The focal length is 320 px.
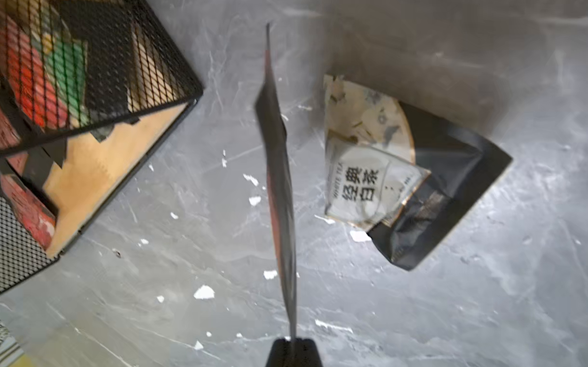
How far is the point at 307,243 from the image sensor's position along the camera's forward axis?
0.654 feet

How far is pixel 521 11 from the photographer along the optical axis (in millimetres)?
115

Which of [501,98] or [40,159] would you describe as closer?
[501,98]

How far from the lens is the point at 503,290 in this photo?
159 mm

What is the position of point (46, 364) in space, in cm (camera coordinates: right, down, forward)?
(-42.1, 28.6, 55.2)

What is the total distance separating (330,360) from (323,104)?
17.1 centimetres

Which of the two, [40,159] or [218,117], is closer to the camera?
[218,117]

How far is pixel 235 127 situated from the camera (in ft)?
0.621

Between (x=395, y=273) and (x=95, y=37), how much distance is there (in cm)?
20.7

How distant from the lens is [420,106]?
0.463ft

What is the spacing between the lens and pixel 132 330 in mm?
356

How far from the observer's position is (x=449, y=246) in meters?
0.162

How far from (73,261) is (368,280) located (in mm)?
333

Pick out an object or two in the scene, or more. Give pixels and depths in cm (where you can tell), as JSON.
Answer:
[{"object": "table", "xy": [566, 280], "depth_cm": 14.5}, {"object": "held tea bag", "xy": [278, 161]}]

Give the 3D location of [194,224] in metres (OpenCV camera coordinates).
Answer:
(-0.073, 0.028, 0.240)

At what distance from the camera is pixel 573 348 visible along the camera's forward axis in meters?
0.156

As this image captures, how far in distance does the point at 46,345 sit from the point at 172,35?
56.2 centimetres

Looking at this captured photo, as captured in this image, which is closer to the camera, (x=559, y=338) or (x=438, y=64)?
(x=438, y=64)
